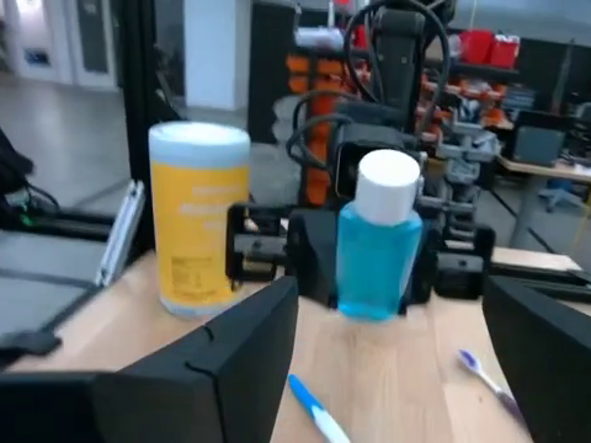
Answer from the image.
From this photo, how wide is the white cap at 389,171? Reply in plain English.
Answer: The white cap at 389,171 is roughly 2.2 cm across.
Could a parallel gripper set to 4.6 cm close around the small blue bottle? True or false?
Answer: True
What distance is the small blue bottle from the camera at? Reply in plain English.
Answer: The range from the camera to the small blue bottle is 15.6 cm.
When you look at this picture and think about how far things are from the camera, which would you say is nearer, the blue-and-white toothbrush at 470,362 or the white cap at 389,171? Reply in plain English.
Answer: Between the blue-and-white toothbrush at 470,362 and the white cap at 389,171, the one that comes first in depth is the white cap.
